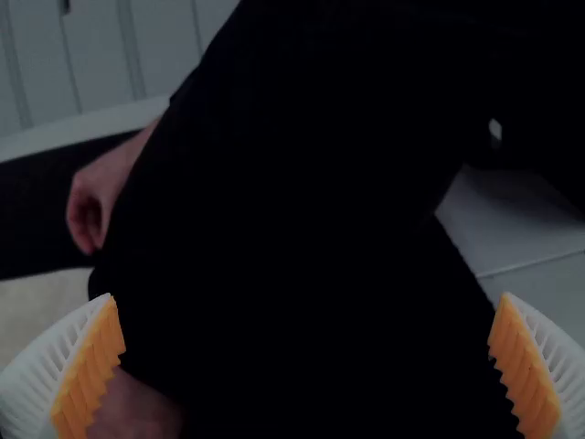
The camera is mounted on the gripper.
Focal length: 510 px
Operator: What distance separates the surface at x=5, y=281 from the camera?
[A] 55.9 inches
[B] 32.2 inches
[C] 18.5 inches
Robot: [C] 18.5 inches
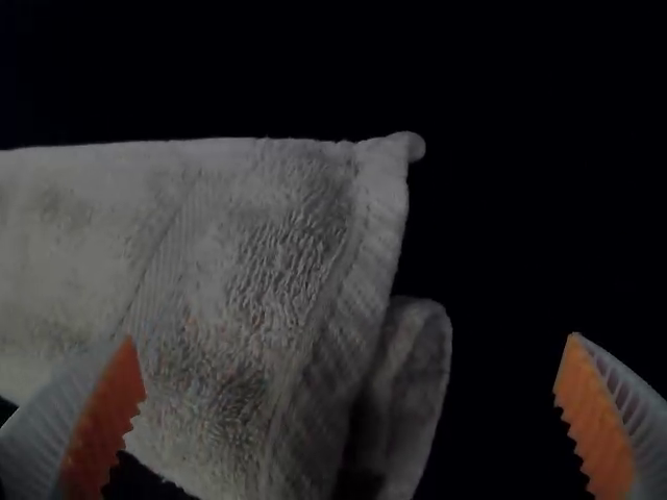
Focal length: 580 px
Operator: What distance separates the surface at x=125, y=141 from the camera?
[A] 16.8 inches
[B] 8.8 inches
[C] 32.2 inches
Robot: [B] 8.8 inches
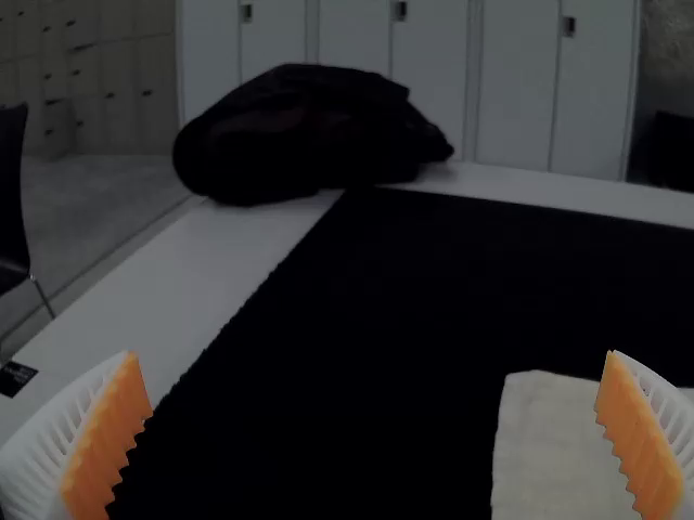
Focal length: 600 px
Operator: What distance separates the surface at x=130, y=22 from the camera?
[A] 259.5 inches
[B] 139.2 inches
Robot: [B] 139.2 inches
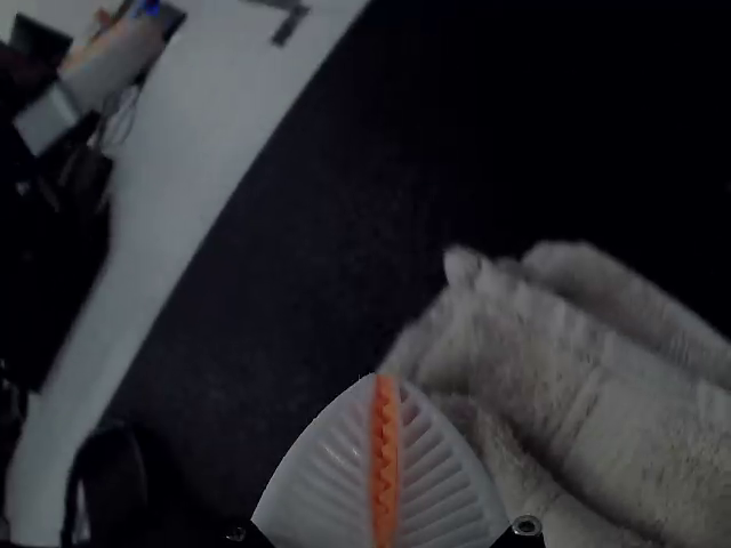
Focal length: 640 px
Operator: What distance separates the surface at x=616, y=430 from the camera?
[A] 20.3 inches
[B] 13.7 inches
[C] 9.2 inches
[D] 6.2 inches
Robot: [D] 6.2 inches
